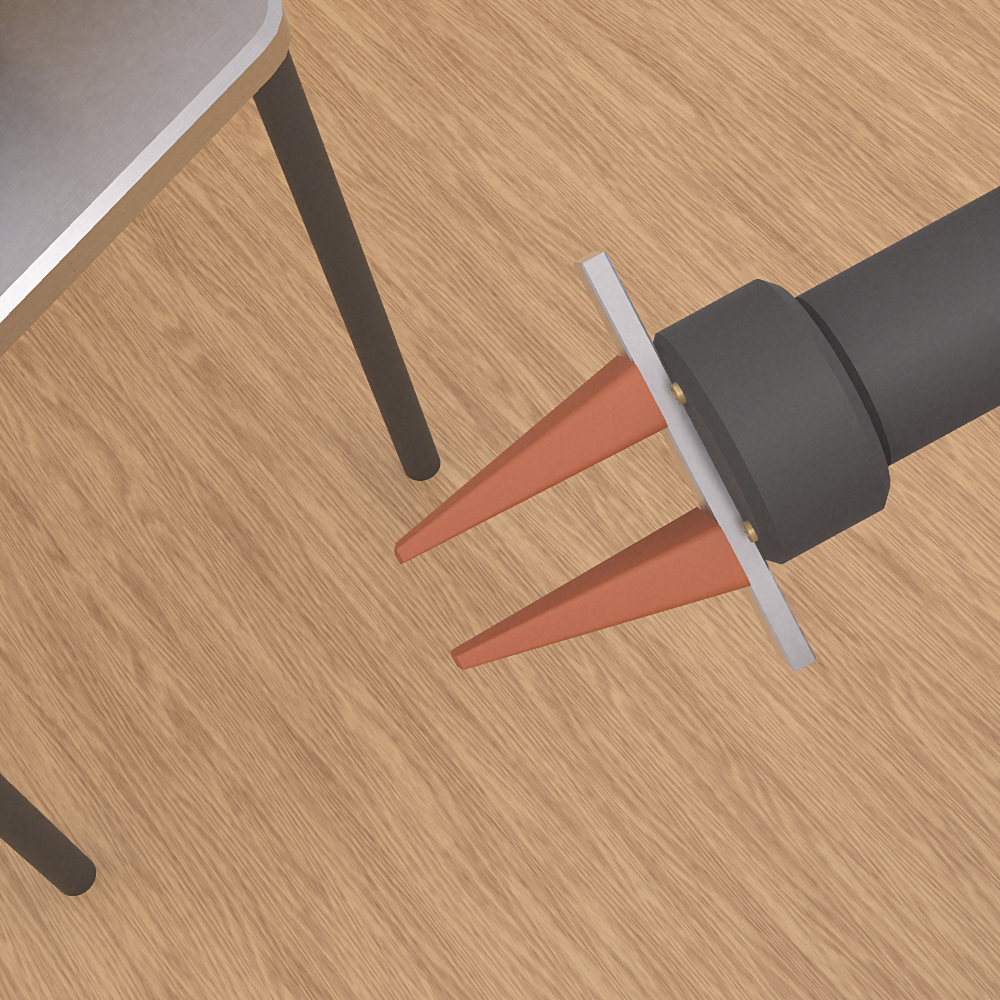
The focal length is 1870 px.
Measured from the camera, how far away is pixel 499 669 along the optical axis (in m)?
1.282

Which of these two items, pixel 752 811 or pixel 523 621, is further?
pixel 752 811

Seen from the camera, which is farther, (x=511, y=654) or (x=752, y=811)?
(x=752, y=811)

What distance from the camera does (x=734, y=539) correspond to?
0.407 metres

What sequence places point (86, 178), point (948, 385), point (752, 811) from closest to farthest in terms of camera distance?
1. point (948, 385)
2. point (86, 178)
3. point (752, 811)

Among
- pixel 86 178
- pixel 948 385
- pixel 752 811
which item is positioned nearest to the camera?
pixel 948 385

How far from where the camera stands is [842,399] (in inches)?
15.06

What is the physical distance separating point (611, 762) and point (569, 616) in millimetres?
843

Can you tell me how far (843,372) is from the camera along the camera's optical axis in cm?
38.5

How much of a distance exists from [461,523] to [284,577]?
0.958 meters

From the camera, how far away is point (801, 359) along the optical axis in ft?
1.259

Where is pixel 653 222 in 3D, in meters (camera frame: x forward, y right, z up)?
(1.455, 0.120, 0.216)

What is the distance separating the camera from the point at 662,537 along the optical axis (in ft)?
1.360

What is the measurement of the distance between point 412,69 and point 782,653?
4.067ft

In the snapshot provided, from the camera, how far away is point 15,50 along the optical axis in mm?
1002

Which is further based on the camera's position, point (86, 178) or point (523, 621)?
point (86, 178)

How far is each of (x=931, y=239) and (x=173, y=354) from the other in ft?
3.690

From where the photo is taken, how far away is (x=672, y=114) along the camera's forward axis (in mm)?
1507

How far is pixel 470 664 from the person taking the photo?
0.409 m

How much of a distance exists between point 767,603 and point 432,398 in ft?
3.303

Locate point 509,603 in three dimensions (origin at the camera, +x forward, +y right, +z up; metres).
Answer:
(1.306, 0.007, -0.072)

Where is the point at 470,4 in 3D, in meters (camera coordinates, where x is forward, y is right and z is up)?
(1.607, -0.025, 0.427)

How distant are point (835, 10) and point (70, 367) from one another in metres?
0.686
